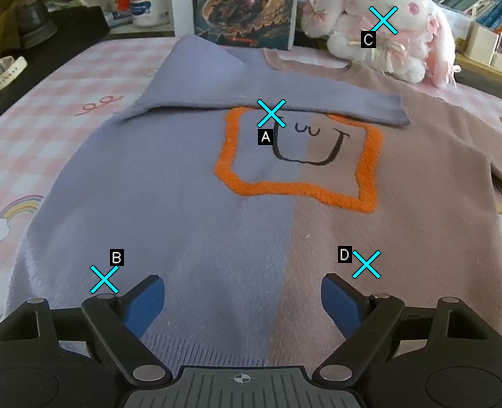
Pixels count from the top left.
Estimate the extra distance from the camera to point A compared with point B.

11.0 centimetres.

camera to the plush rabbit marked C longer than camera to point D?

Yep.

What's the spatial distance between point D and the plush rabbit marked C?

37.0 centimetres.

